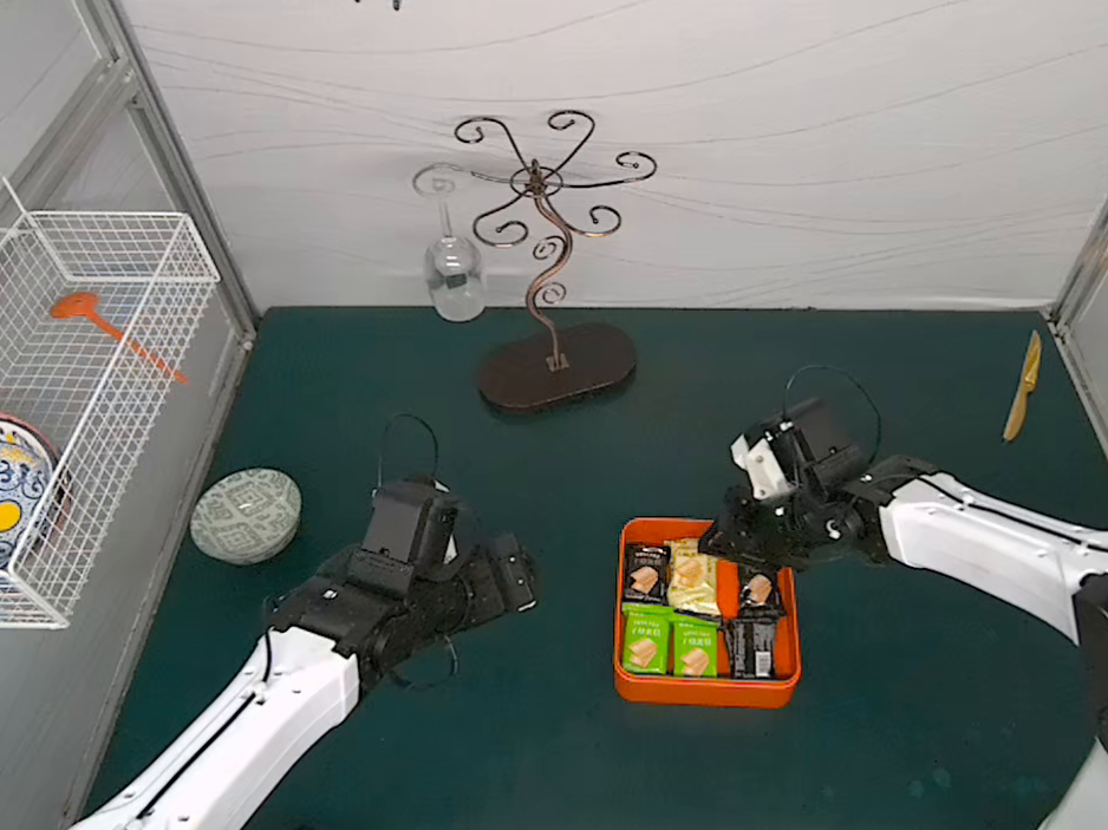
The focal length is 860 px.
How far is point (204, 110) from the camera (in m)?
1.005
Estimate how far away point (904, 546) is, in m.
0.648
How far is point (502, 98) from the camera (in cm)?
102.1
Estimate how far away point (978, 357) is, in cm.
119.2
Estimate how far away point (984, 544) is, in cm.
57.8
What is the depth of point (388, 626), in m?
0.590
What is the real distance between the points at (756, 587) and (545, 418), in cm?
35.5
